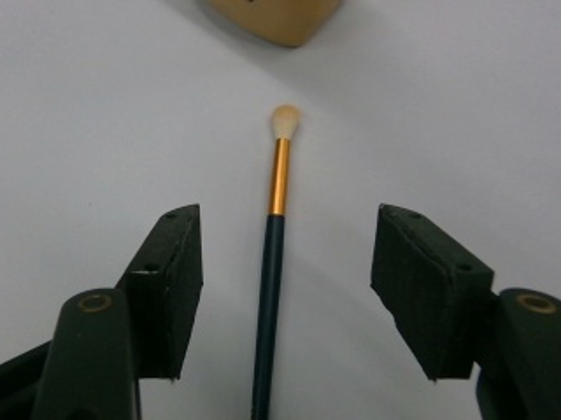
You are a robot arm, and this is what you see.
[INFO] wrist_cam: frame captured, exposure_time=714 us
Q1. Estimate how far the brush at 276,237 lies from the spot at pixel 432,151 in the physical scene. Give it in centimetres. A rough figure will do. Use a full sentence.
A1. In the real scene, the spot at pixel 432,151 and the brush at 276,237 are separated by 8 centimetres, point to point.

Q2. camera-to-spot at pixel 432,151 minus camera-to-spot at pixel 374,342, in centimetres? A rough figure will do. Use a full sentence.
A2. The depth of the spot at pixel 432,151 minus the depth of the spot at pixel 374,342 comes out to 3 centimetres.

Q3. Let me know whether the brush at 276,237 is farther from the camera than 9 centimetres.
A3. yes

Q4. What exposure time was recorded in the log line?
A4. The recorded exposure time was 714 us.

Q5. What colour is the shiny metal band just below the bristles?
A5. The metal band is gold.

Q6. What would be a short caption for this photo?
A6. Slim brush on a plain surface

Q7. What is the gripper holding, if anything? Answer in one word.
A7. Nothing

